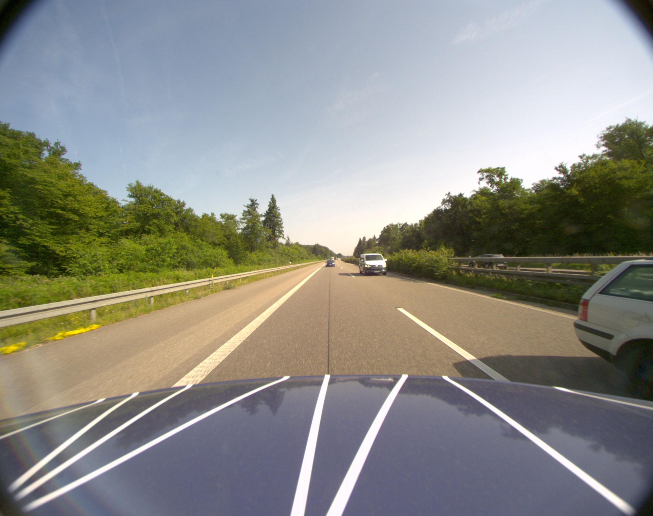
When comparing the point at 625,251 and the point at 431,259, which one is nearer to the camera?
the point at 431,259

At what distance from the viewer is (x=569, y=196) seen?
31.2 m

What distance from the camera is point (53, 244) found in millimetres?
22688

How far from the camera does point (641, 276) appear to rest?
286cm

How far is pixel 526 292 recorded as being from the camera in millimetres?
4358

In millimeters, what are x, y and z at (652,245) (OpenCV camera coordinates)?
(33378, -1543, 23595)

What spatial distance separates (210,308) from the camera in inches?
330

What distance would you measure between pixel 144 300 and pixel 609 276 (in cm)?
1057

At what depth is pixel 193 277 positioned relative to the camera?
13.0m

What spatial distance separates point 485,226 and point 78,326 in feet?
184

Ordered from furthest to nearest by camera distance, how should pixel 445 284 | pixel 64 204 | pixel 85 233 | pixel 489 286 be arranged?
pixel 85 233, pixel 64 204, pixel 445 284, pixel 489 286

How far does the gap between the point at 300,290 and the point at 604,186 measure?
4078 centimetres

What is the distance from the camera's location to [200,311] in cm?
799

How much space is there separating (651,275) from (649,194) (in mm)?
40181

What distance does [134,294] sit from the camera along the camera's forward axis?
8.85 m

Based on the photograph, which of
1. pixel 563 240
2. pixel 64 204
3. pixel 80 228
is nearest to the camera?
pixel 64 204

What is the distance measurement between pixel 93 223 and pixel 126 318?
2826cm

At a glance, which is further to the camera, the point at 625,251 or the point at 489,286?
the point at 625,251

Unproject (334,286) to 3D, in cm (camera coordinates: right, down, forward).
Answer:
(40, 156, 1390)

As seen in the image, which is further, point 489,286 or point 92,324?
point 92,324

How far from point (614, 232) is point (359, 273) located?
3198cm

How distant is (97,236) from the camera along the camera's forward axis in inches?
1106

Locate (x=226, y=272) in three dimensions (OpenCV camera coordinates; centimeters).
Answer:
(-748, 89, 1689)
